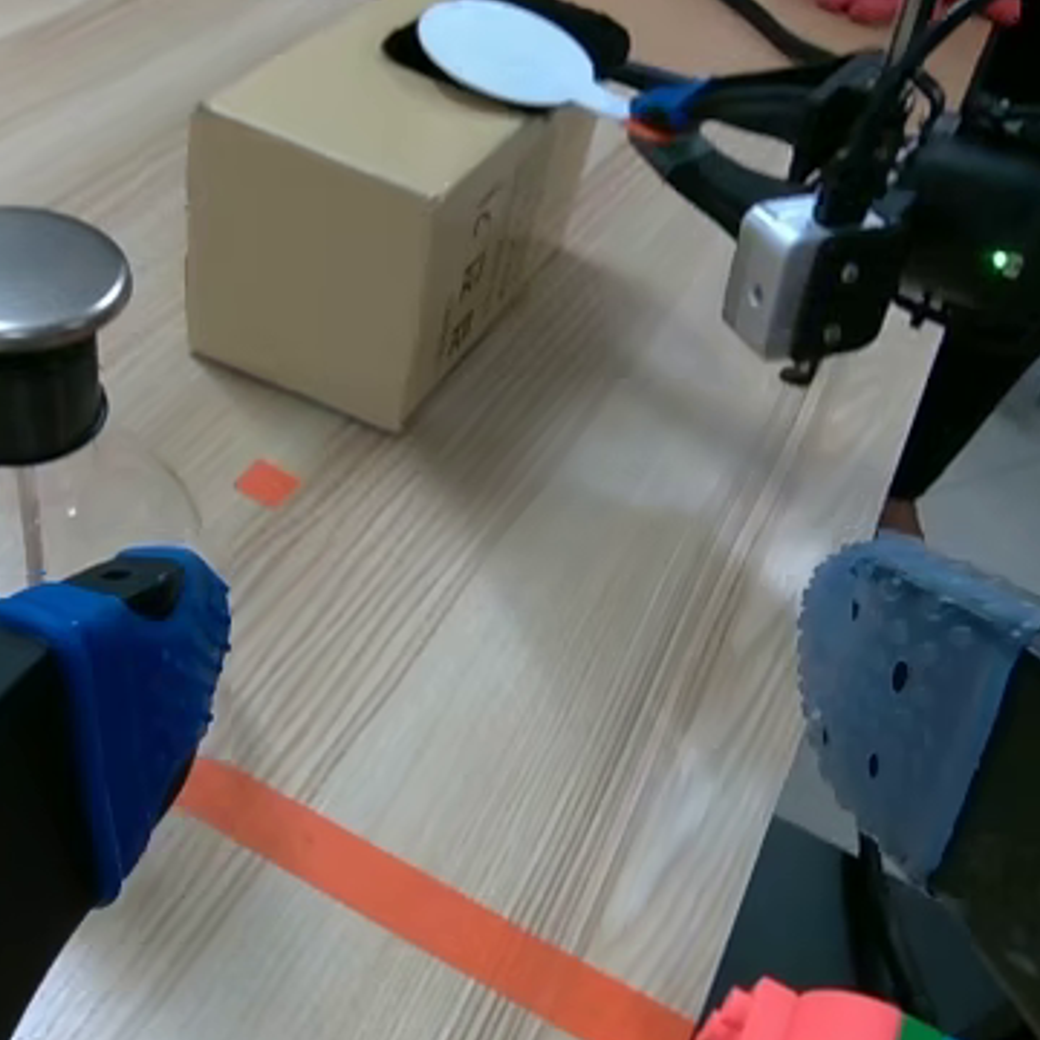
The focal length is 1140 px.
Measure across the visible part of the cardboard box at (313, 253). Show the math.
Physical span ~ 13.6 cm
Edges: (219, 360), (458, 90)
Apparent span = sqrt((458 - 219)**2 + (360 - 90)**2) = 361 px
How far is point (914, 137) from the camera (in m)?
0.354
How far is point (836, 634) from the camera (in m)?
0.123
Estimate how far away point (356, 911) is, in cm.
30.9
